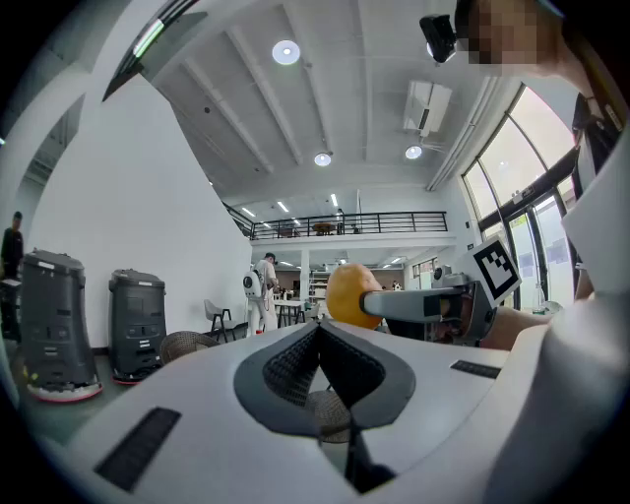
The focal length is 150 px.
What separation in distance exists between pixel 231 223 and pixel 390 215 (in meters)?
4.849

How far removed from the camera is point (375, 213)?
4842 millimetres

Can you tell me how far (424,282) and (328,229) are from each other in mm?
4994

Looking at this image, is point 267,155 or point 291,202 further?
point 291,202

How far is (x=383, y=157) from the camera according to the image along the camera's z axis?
4.794 m

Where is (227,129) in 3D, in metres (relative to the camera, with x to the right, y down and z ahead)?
(-2.980, -4.144, 3.777)

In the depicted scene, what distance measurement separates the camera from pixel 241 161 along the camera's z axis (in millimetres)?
5323

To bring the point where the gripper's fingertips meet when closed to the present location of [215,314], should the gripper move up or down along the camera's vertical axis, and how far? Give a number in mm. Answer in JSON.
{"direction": "down", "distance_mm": 814}

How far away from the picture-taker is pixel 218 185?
651.0 centimetres

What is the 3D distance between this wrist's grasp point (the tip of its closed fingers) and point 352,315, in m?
0.045

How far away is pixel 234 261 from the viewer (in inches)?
119.82

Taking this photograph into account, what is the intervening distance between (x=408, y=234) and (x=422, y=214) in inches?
46.33

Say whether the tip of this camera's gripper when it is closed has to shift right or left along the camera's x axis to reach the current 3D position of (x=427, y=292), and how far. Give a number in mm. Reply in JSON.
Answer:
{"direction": "right", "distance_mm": 86}

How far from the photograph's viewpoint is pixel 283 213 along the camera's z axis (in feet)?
28.385

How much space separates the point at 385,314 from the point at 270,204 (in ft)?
27.761

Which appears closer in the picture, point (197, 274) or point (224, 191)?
point (197, 274)

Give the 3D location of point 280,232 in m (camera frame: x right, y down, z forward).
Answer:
(-1.388, -0.718, 5.678)

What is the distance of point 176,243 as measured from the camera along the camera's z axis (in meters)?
1.726

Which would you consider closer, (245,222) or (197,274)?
(197,274)

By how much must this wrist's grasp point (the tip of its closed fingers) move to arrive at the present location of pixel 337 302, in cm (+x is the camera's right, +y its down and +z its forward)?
(1.4, 0.1, 4.0)

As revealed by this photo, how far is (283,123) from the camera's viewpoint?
13.035 ft

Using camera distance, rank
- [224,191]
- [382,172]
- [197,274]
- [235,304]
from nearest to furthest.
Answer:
[197,274]
[235,304]
[382,172]
[224,191]

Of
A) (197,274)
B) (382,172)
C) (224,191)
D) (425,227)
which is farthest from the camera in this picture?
(224,191)

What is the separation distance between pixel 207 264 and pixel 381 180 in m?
6.035

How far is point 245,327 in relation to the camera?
10.089 ft

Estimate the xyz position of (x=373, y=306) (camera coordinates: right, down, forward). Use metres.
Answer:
(0.050, 0.048, 0.120)

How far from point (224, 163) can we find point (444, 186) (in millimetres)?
8617
